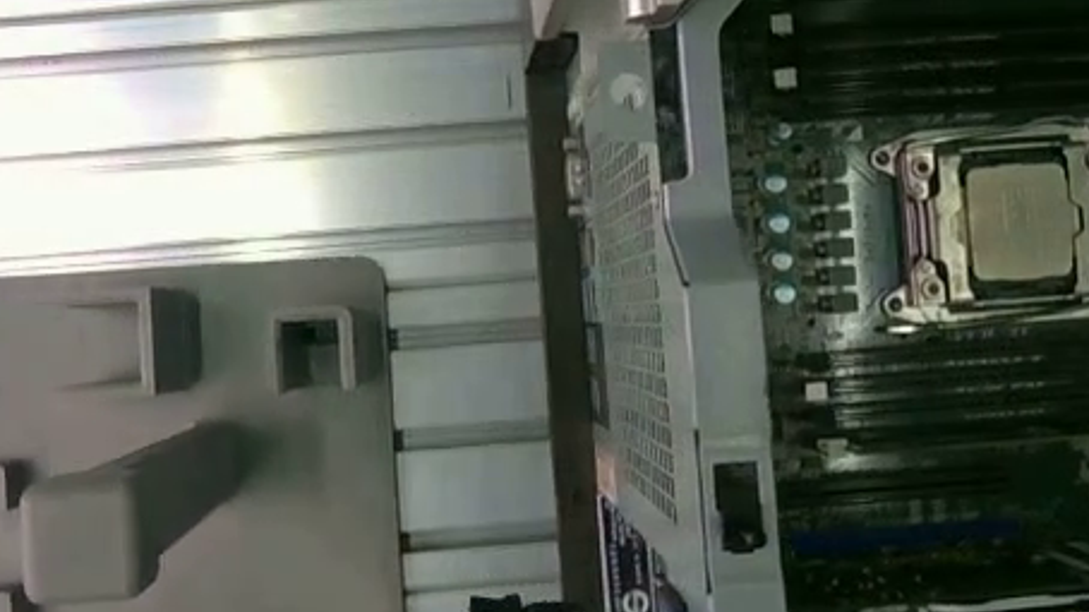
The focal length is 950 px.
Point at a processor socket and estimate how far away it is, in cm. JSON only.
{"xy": [1011, 207], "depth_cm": 35.6}
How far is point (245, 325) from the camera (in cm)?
36.7
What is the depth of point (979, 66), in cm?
36.3
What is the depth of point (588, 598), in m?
0.354
